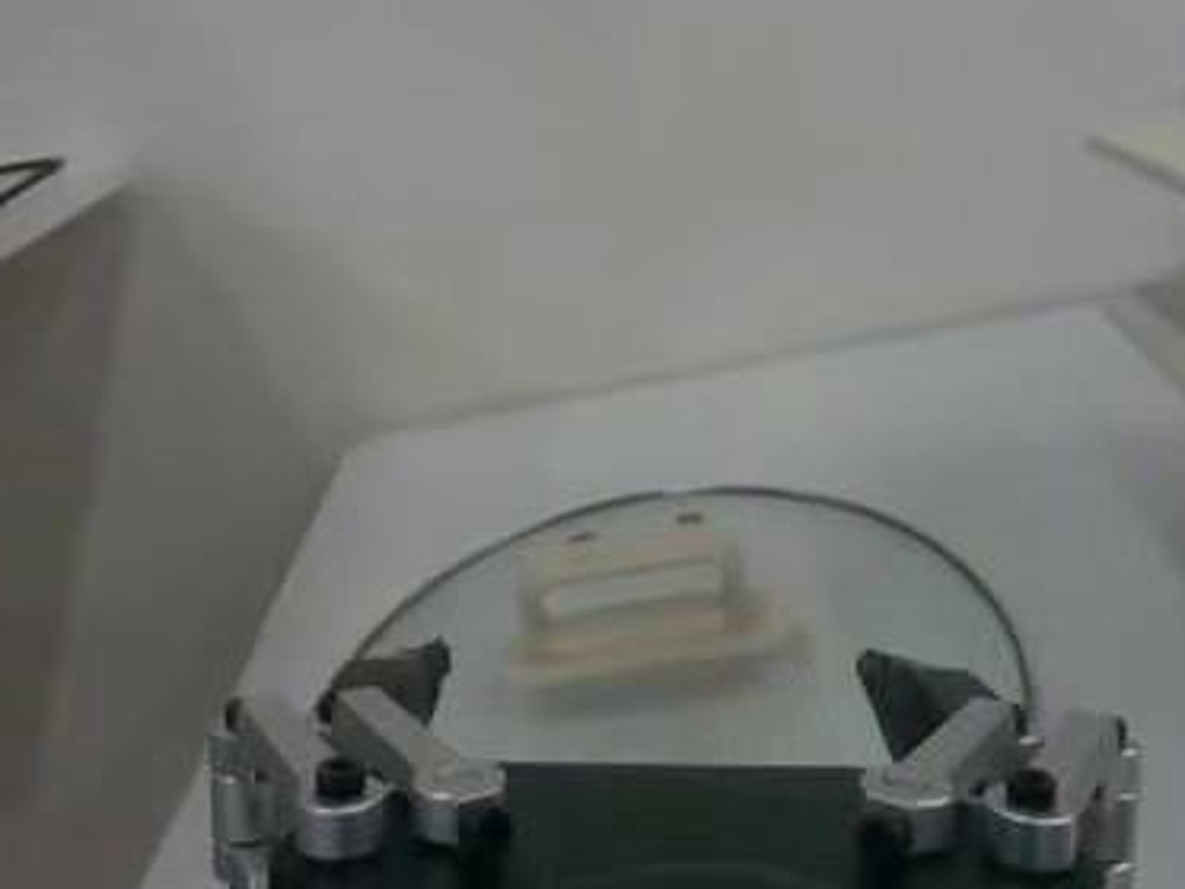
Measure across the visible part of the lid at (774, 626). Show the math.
Real size ≈ 26.5 cm
Opposite edges: (390, 620), (1011, 631)
Apparent size = √((1011 - 390)² + (631 - 620)²) = 621 px
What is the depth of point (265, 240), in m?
0.617
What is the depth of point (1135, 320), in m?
0.329
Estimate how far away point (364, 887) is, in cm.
13.3
